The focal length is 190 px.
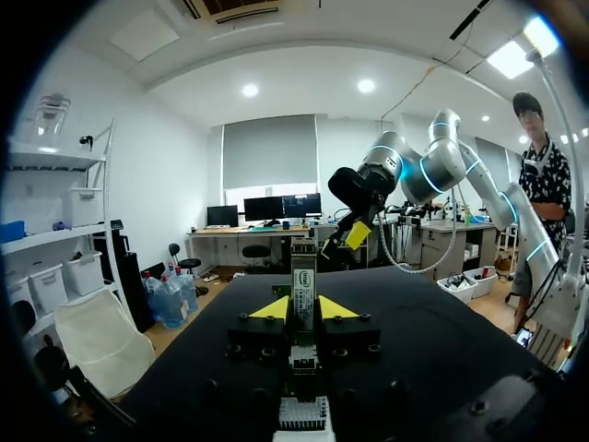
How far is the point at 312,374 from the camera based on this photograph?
4.01 inches

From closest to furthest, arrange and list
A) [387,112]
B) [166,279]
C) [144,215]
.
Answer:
[166,279] → [144,215] → [387,112]

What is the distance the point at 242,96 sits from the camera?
2.22 meters

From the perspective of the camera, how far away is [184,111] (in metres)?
2.26

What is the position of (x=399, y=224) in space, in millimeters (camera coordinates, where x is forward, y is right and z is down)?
(2343, 1412, 45)

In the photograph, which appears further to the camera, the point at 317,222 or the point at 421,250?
the point at 317,222

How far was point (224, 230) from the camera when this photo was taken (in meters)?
2.74

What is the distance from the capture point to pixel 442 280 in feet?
4.93

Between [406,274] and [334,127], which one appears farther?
[334,127]

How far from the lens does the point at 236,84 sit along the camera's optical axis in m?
1.91

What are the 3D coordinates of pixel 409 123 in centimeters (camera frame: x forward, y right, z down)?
(260.6, 196.3, -170.8)

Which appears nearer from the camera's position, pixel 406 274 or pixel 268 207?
pixel 406 274

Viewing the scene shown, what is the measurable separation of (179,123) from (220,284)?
2456 mm

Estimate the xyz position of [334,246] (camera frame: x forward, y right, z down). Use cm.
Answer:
(38.2, 7.9, 5.2)

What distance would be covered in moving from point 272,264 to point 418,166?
280.7 centimetres

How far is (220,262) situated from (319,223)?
1.94 m

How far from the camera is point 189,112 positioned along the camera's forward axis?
2.33 meters

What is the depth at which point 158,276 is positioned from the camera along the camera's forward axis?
1849 mm

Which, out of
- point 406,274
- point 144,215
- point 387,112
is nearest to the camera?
point 406,274

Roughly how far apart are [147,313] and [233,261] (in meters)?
2.02

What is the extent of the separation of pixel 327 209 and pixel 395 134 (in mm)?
2615

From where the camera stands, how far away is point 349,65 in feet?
5.26

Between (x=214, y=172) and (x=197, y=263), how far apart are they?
1.80 meters
